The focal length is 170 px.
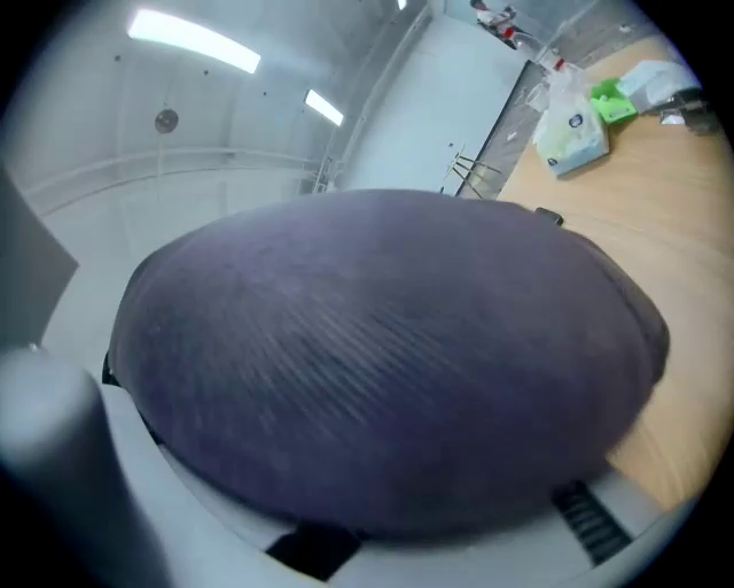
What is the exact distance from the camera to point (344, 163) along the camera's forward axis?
3.648 m

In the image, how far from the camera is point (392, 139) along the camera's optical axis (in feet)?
10.234

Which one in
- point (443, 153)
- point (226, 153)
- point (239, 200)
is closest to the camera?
point (226, 153)

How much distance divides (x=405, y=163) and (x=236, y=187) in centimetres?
339.2

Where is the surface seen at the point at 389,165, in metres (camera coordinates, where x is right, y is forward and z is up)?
(0.587, 3.442, 2.871)

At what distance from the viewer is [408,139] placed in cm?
302.3

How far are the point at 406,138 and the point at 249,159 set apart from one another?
10.423ft

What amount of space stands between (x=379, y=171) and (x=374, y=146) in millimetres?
608

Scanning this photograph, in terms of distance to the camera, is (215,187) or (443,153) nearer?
(215,187)

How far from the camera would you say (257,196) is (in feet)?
8.693

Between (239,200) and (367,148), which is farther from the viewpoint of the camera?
(367,148)

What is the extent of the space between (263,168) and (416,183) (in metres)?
3.124

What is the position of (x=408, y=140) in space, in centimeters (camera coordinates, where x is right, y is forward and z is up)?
(99.0, 303.5, 330.9)

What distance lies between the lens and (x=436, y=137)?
2.829 metres

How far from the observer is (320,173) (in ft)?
11.133

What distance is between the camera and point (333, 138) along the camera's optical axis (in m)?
3.072

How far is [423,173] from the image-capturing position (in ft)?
10.848

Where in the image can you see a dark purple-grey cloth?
(391, 368)
